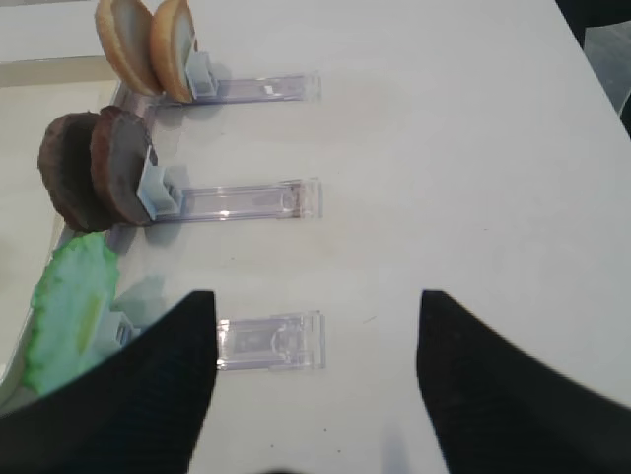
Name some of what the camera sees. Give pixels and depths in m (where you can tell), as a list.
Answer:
- clear holder (268, 342)
- upright lettuce (69, 307): 0.266 m

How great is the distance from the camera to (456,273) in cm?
36.0

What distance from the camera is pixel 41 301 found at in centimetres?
24.5

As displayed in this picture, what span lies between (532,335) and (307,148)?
243mm

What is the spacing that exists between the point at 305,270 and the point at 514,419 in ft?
0.999

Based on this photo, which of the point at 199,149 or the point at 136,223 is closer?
the point at 136,223

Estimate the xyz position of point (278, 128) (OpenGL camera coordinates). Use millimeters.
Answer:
(-38, 90, -464)

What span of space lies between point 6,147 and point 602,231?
54.3 cm

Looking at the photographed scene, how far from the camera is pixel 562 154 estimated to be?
1.381 feet

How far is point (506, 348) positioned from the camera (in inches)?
3.52

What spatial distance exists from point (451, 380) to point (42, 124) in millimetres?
522

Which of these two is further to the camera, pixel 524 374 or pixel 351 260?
pixel 351 260

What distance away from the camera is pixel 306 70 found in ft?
1.688

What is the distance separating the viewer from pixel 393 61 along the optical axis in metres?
0.513

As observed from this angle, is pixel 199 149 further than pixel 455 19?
No

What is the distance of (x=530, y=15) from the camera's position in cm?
54.6

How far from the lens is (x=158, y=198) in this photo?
38.9 cm

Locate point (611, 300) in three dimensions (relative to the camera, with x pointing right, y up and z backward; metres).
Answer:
(0.205, -0.055, -0.339)
